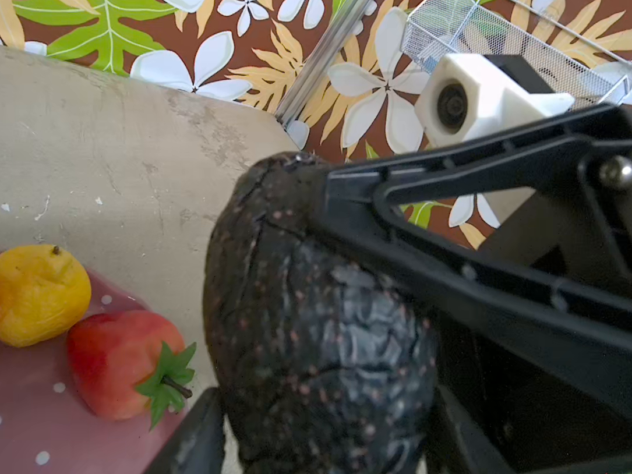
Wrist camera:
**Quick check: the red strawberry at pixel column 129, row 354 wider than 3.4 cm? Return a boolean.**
true

